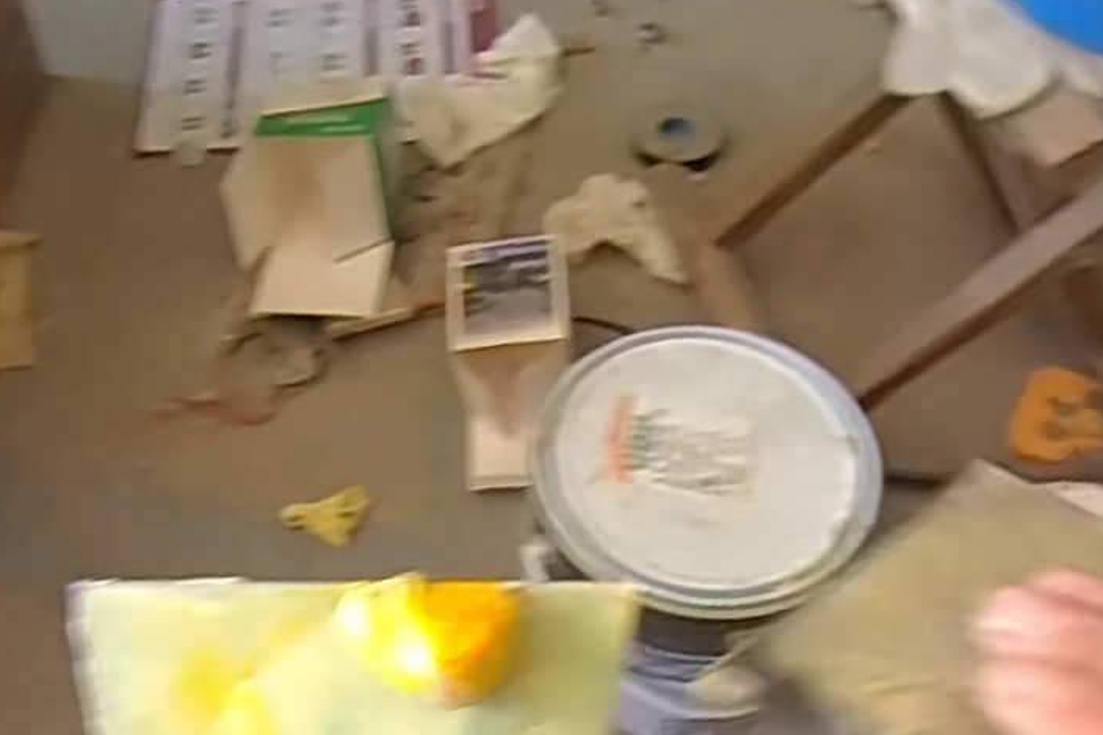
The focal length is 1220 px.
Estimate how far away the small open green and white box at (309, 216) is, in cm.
82.8
